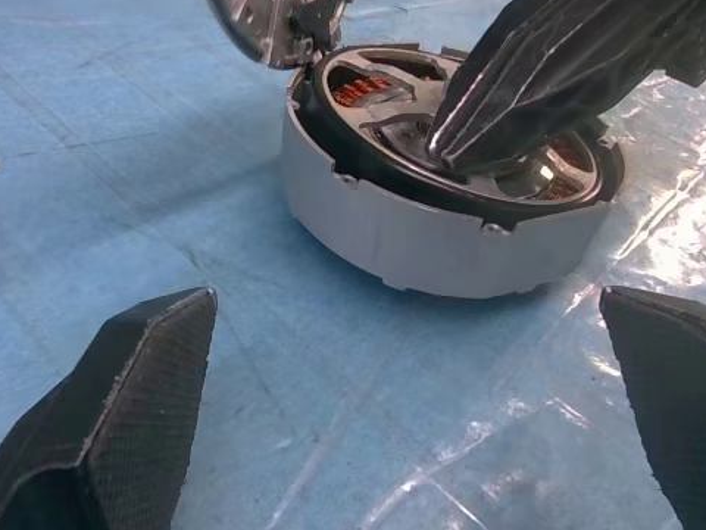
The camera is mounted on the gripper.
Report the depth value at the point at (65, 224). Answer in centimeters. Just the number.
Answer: 14.9
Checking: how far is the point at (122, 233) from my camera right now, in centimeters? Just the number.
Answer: 15.1
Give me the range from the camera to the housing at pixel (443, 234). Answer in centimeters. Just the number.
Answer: 12.9
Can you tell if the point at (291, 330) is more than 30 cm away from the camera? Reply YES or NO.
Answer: NO
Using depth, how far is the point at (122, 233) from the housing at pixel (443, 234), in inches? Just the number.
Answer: 3.3
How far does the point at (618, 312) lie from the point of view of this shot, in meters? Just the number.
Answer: 0.100
